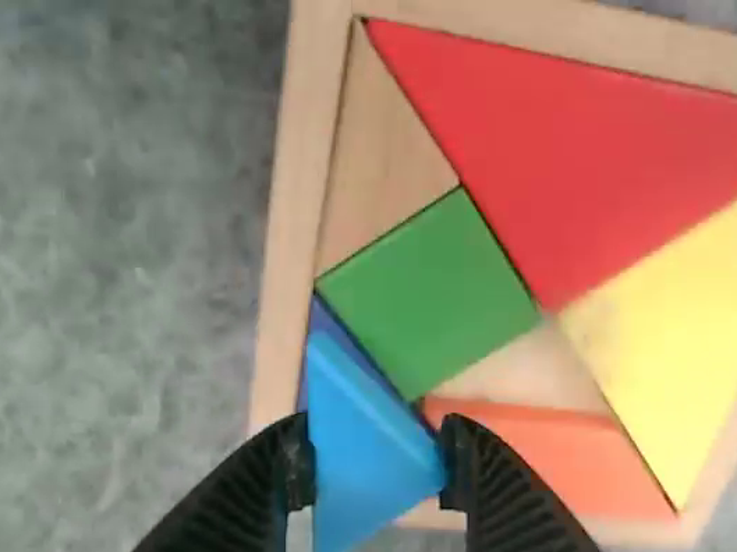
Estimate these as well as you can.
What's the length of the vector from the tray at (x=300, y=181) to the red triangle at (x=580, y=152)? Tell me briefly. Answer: That's roughly 5.5cm.
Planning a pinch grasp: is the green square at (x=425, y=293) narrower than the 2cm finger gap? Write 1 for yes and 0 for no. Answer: 0
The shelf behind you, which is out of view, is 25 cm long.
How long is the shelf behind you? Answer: It is 25 cm long.
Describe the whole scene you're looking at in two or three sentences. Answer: A wooden-framed puzzle with flat geometric pieces in red, yellow, green, orange and blue sits on a mottled grey-green surface. My black gripper fingers are at the bottom of the view, holding a bright blue piece over the puzzle. The picture is somewhat blurry.
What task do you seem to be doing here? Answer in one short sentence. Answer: I seem to be placing or removing a piece of a tangram-style puzzle.
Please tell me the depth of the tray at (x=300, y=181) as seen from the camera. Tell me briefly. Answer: Depth: 12.1cm.
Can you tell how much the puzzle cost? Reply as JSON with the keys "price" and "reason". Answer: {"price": null, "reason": "I can't tell the price from a photo."}
